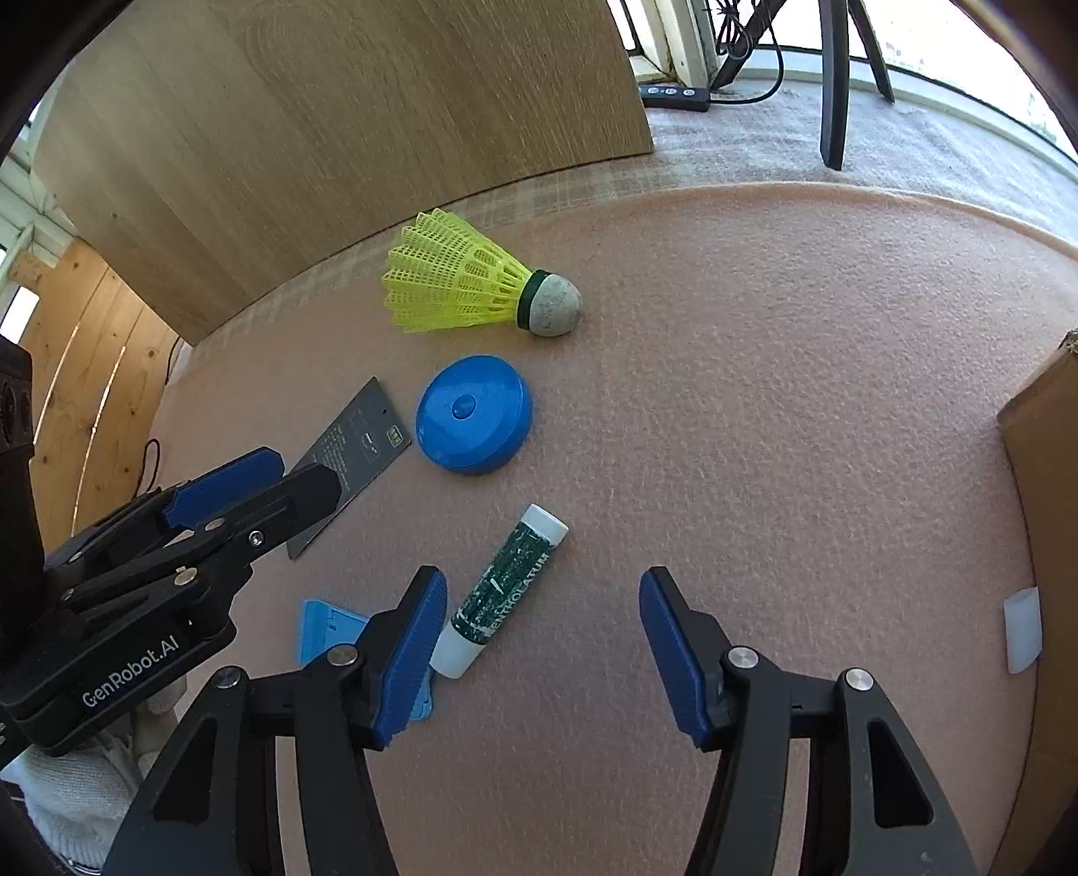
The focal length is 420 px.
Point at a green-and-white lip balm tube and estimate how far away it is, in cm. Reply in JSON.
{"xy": [506, 593], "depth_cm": 13.7}
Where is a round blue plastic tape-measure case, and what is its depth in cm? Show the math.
Pixel: (476, 415)
Opposite edges: (437, 464), (512, 366)
Span in pixels = sqrt((512 - 437)**2 + (464 - 366)**2) = 123 px
Actual span ~ 5.0 cm
Depth = focal length * actual span / span in pixels = 420 * 5.0 / 123 = 17.1 cm
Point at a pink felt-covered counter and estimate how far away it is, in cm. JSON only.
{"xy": [775, 378], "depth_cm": 13.6}
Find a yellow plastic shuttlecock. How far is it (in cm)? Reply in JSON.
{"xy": [472, 284], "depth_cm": 16.0}
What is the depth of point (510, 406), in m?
0.16
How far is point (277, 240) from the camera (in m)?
0.26
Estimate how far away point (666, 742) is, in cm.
11.4
